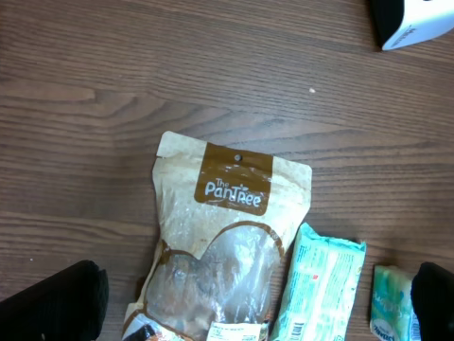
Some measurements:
### Please say distance from gripper finger tip until the PanTree snack pouch at pixel (235,193).
(a) 0.04 meters
(b) 0.19 meters
(c) 0.09 meters
(d) 0.40 meters
b

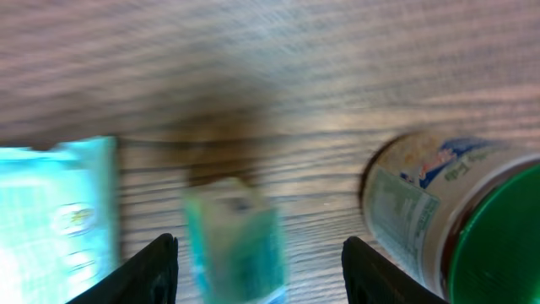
### Please say distance from gripper finger tip until the teal packet at pixel (59,218).
(a) 0.08 meters
(b) 0.14 meters
a

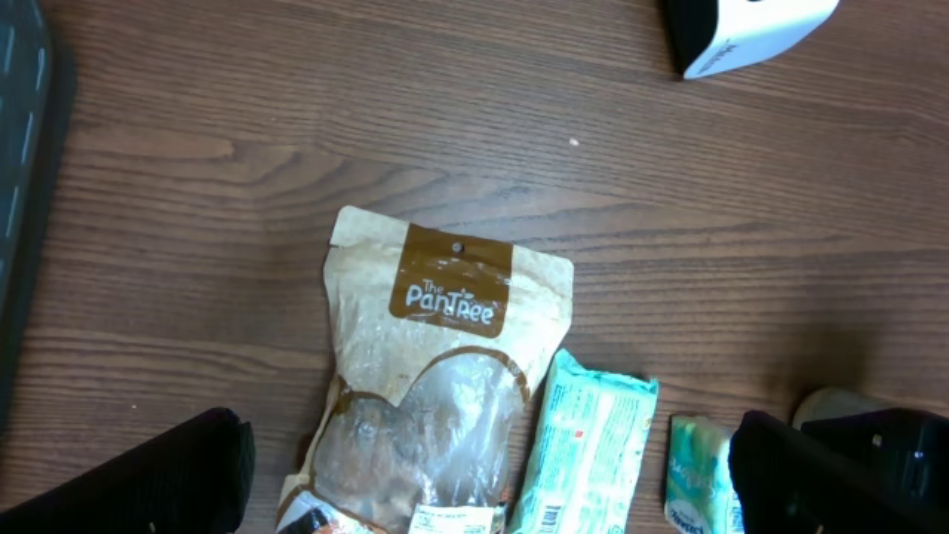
### Please say distance from gripper finger tip until the teal packet at pixel (598,410).
(a) 0.23 meters
(b) 0.15 meters
a

